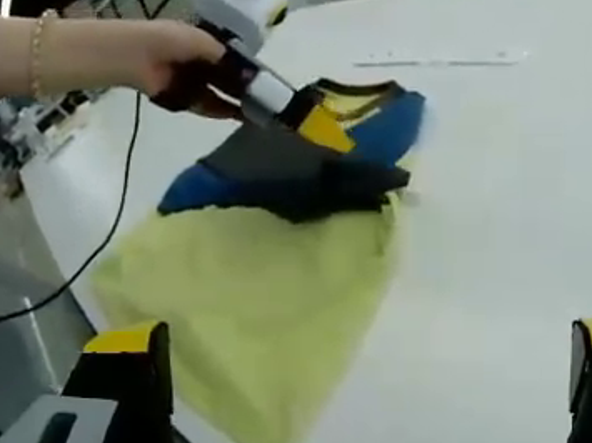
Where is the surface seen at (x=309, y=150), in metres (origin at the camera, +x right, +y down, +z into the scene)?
(0.015, -0.083, 0.410)

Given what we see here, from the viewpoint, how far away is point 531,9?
52.4 centimetres

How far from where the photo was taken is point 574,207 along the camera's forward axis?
0.718 feet

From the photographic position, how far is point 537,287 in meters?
0.197

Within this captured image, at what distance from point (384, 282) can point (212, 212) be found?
0.232 meters

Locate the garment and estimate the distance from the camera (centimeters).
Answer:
(344,164), 35.5 centimeters

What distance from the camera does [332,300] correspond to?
0.864ft

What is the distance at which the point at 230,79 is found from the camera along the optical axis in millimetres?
267

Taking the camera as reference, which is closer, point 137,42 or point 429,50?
point 137,42

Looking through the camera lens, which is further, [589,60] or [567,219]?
[589,60]

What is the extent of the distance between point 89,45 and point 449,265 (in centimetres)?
32.8

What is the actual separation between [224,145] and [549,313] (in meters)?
0.449

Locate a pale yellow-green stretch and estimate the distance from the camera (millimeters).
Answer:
[252, 297], 296 millimeters

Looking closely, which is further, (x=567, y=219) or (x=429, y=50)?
(x=429, y=50)

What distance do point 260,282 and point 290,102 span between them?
0.152 m

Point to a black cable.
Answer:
(94,255)

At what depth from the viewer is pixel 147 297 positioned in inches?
13.67

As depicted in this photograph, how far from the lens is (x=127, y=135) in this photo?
0.830 metres

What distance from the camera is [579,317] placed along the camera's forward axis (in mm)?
167

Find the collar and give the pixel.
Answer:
[359, 89]

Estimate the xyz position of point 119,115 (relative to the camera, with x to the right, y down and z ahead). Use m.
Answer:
(-0.618, -0.328, 1.062)
